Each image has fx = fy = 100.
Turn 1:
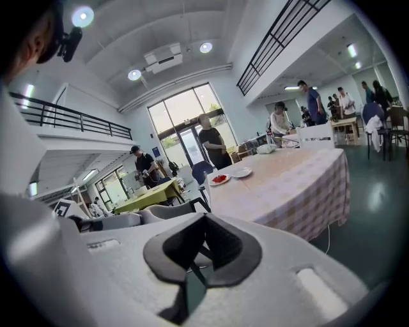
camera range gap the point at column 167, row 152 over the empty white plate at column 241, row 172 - 3.66 m
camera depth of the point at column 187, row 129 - 4.41 m
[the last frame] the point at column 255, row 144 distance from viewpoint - 3.39 m
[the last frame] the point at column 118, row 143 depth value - 2.86 m
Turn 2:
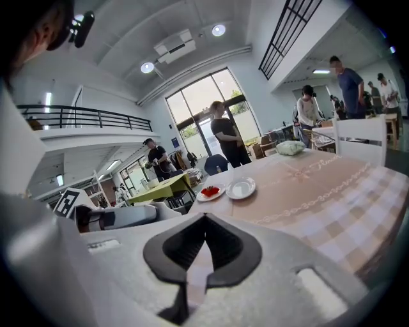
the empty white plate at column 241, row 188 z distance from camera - 0.38 m
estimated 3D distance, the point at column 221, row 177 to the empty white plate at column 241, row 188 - 0.23 m
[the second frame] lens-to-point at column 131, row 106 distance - 3.37 m
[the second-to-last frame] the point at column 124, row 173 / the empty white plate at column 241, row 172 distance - 5.54 m
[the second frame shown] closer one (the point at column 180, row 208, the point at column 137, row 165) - the point at column 180, row 208
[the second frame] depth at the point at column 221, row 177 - 0.60 m
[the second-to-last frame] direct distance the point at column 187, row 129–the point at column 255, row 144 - 3.09 m
